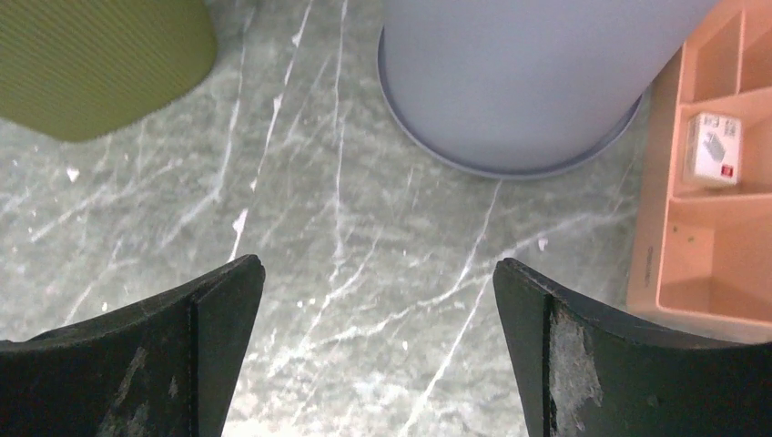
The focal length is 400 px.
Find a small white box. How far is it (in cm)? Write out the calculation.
Location: (711, 166)
Edge pixels: (710, 187), (717, 114)
Size in pixels = √((717 − 710)² + (187 − 114)²) = 73 px
Physical size ≈ 5.8 cm
Distance from the camera = focal length × physical size / size in pixels = 400 × 5.8 / 73 = 31.8 cm
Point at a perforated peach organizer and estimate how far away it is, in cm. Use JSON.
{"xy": [700, 270], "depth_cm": 31.3}
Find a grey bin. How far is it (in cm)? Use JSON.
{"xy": [515, 76], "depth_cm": 23.1}
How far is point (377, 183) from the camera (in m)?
0.352
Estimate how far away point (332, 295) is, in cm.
33.0
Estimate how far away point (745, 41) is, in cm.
32.0
